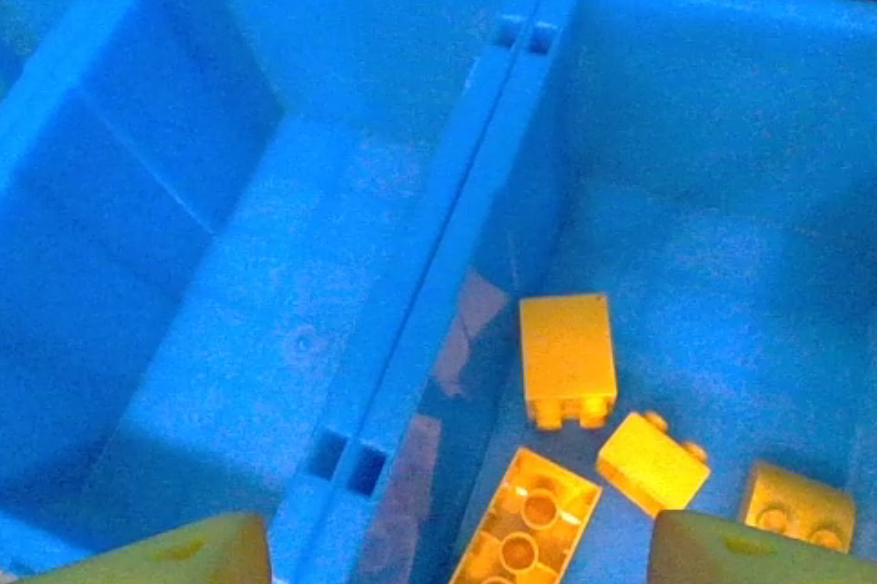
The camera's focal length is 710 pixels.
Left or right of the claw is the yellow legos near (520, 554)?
right

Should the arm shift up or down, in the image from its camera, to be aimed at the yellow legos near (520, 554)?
down

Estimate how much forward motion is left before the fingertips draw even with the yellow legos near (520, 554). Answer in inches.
4.1

